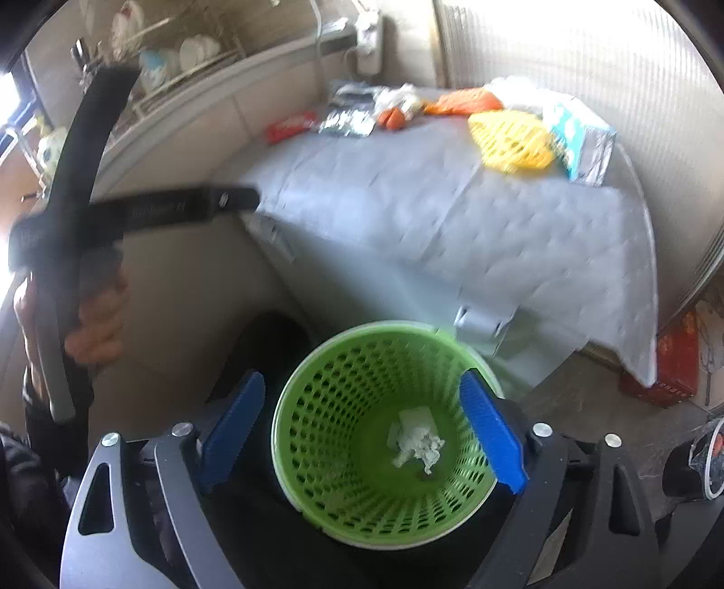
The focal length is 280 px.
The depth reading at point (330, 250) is 0.331m.
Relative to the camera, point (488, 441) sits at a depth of 0.083m.
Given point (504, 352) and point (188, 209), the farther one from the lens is point (504, 352).
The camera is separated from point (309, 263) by 0.401m.
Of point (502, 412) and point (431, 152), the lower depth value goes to point (502, 412).
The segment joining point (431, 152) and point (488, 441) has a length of 0.270m.
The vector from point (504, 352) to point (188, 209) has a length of 0.297m.
